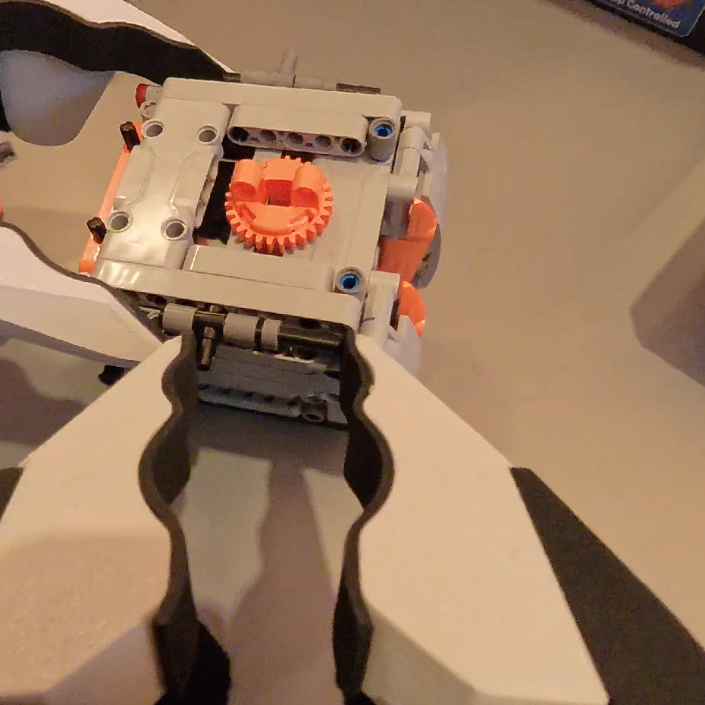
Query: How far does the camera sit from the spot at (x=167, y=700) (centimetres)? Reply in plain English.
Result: The photo places the spot at (x=167, y=700) at a depth of 19.6 cm.
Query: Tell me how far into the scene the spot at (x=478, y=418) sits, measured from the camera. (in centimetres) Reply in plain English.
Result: The depth of the spot at (x=478, y=418) is 25.2 cm.
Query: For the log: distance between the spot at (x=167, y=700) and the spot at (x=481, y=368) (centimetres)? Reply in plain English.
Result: A string stretched from the spot at (x=167, y=700) to the spot at (x=481, y=368) would measure 17.5 cm.
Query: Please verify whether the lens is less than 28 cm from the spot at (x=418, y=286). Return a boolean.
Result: True
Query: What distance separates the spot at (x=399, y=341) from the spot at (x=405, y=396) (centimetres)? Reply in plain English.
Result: The Euclidean distance from the spot at (x=399, y=341) to the spot at (x=405, y=396) measures 6.6 cm.
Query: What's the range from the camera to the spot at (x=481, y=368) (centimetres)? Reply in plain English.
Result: The spot at (x=481, y=368) lies at roughly 26.2 cm from the camera.
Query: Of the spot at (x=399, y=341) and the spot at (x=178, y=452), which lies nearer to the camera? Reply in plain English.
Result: In this photo, of the spot at (x=399, y=341) and the spot at (x=178, y=452), the one closer to the camera is the spot at (x=178, y=452).
